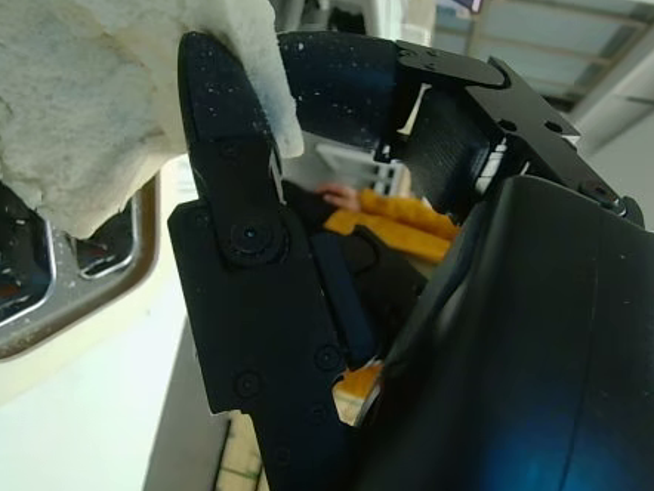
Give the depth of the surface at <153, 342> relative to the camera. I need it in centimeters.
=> about 56.0 centimeters
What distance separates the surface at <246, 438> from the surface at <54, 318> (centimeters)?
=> about 346.3 centimeters
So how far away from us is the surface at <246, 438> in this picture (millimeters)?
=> about 3286 millimeters
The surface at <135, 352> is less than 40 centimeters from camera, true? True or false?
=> false
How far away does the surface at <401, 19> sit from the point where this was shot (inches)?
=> about 58.4 inches
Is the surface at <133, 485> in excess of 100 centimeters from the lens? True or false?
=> false
